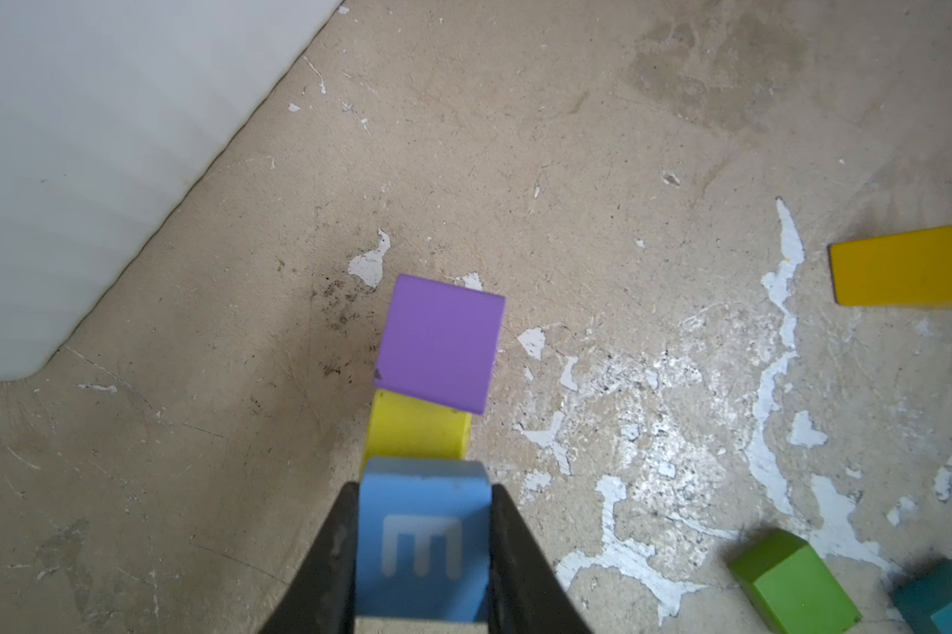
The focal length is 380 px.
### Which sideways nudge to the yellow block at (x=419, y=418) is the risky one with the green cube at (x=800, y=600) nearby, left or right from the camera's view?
right

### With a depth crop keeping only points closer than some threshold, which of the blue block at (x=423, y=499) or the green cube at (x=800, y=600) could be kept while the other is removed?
the blue block

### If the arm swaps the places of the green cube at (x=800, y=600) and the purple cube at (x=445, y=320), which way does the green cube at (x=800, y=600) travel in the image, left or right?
left

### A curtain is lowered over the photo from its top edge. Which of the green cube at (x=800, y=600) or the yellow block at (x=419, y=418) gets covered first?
the yellow block

